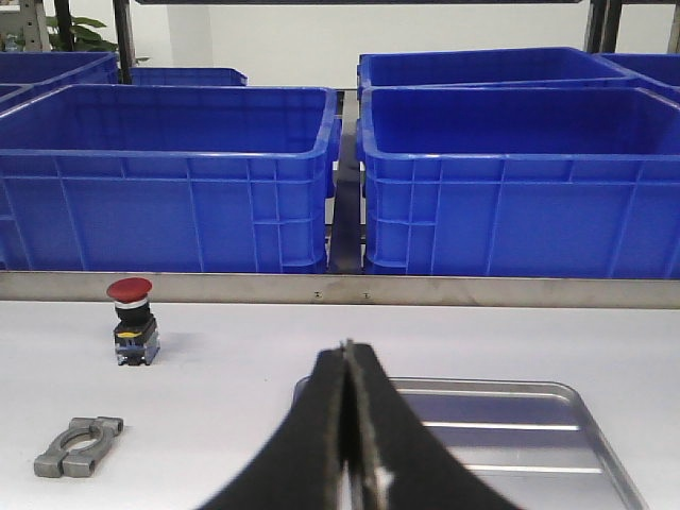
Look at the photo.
Please report the up or down distance, in the wrist camera image, between the gripper's pointing line and the grey metal clamp block. I need it in mm. Roughly is fine.
That's 195 millimeters down, gripper frame.
In which direction and by how much should the end effector translate sideways to align with the grey metal clamp block (mm)? Roughly is fine.
181 millimeters to the left, roughly.
Tell me how much farther the gripper must advance to line up with the grey metal clamp block. I need it in mm. Roughly is fine.
185 millimeters along the approach axis.
